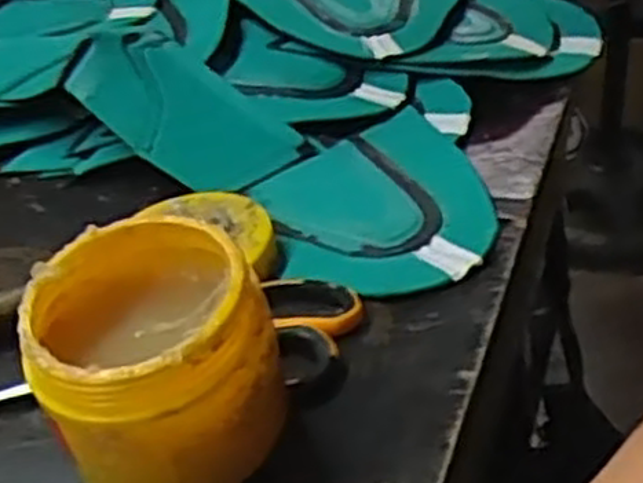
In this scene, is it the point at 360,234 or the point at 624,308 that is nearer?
the point at 360,234

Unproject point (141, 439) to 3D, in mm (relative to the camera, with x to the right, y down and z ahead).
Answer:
(-65, 72, 355)

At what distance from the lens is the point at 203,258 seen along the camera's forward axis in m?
0.41

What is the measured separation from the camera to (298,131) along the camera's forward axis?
2.028ft

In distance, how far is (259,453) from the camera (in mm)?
388

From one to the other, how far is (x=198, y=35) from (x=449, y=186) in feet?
0.76

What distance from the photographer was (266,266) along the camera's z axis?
1.694ft

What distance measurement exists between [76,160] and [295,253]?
0.630 ft

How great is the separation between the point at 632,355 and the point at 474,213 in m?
1.07

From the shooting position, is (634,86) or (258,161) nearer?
(258,161)

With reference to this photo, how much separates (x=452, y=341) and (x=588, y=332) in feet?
3.72

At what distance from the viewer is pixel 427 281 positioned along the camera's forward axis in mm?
499

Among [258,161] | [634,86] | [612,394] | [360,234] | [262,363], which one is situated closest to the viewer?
[262,363]

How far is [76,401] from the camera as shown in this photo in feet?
1.15

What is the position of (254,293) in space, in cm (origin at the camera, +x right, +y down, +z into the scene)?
(-2.6, 2.0, 37.1)

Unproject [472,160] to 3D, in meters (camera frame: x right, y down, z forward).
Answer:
(0.095, -0.051, 0.600)

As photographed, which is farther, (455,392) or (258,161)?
(258,161)

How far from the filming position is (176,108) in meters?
0.62

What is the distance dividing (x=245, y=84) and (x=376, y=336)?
0.822 ft

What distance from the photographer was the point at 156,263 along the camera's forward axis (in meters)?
0.41

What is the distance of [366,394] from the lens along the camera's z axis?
0.44 m

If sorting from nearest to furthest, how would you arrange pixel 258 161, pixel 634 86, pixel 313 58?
1. pixel 258 161
2. pixel 313 58
3. pixel 634 86

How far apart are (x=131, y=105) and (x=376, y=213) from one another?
179 millimetres
